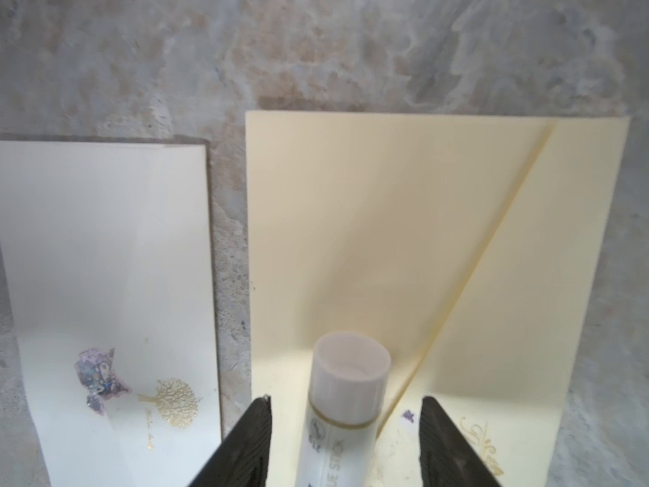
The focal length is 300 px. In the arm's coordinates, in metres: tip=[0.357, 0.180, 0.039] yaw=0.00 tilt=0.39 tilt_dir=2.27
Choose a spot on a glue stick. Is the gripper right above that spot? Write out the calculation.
Glue stick: pixel (352, 361)
Spot straight below the gripper: (334, 416)
Gap right in the image ≈ 0.005 m
Gap up in the image ≈ 0.016 m
Image right, in the arm's axes = (cos(yaw), sin(yaw)) = (cos(0.00), sin(0.00)) = (1.000, 0.000)
Image up, in the arm's axes = (-sin(yaw), cos(yaw)) = (0.000, 1.000)
Move = gap right · image right + gap up · image up = 0.005 · (1.000, 0.000) + 0.016 · (0.000, 1.000) = (0.005, 0.016) m
Goal = tip + move = (0.357, 0.180) + (0.005, 0.016) = (0.362, 0.196) m
Distance to move = √(0.005² + 0.016²) = 0.017 m
Lined up (within 0.02 m)? 0.017 < 0.02, so yes
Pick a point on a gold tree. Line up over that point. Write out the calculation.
Gold tree: pixel (176, 403)
Spot straight below the gripper: (334, 416)
Gap right in the image ≈ -0.081 m
Gap up in the image ≈ -0.025 m (measured parallel to the ground, though from here the point appears above the landing spot)
Image right, in the arm's axes = (cos(yaw), sin(yaw)) = (cos(0.00), sin(0.00)) = (1.000, 0.000)
Image up, in the arm's axes = (-sin(yaw), cos(yaw)) = (0.000, 1.000)
Move = gap right · image right + gap up · image up = -0.081 · (1.000, 0.000) + (-0.025) · (0.000, 1.000) = (-0.081, -0.025) m
Goal = tip + move = (0.357, 0.180) + (-0.081, -0.025) = (0.276, 0.155) m
Distance to move = √((-0.081)² + (-0.025)²) = 0.085 m
Lined up before the move (within 0.02 m)? 0.085 ≥ 0.02, so no
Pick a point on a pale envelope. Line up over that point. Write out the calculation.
Pale envelope: pixel (426, 225)
Spot straight below the gripper: (334, 416)
Gap right in the image ≈ 0.026 m
Gap up in the image ≈ 0.055 m
Image right, in the arm's axes = (cos(yaw), sin(yaw)) = (cos(0.00), sin(0.00)) = (1.000, 0.000)
Image up, in the arm's axes = (-sin(yaw), cos(yaw)) = (0.000, 1.000)
Move = gap right · image right + gap up · image up = 0.026 · (1.000, 0.000) + 0.055 · (0.000, 1.000) = (0.026, 0.055) m
Goal = tip + move = (0.357, 0.180) + (0.026, 0.055) = (0.383, 0.235) m
Distance to move = √(0.026² + 0.055²) = 0.061 m
Lined up before the move (within 0.02 m)? 0.061 ≥ 0.02, so no
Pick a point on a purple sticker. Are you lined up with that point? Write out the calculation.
Purple sticker: pixel (95, 373)
Spot straight below the gripper: (334, 416)
Gap right in the image ≈ -0.127 m
Gap up in the image ≈ -0.016 m (measured parallel to the ground, though from here the point appears above the landing spot)
Image right, in the arm's axes = (cos(yaw), sin(yaw)) = (cos(0.00), sin(0.00)) = (1.000, 0.000)
Image up, in the arm's axes = (-sin(yaw), cos(yaw)) = (0.000, 1.000)
Move = gap right · image right + gap up · image up = -0.127 · (1.000, 0.000) + (-0.016) · (0.000, 1.000) = (-0.127, -0.016) m
Goal = tip + move = (0.357, 0.180) + (-0.127, -0.016) = (0.230, 0.164) m
Distance to move = √((-0.127)² + (-0.016)²) = 0.128 m
Lined up (within 0.02 m)? 0.128 ≥ 0.02, so no
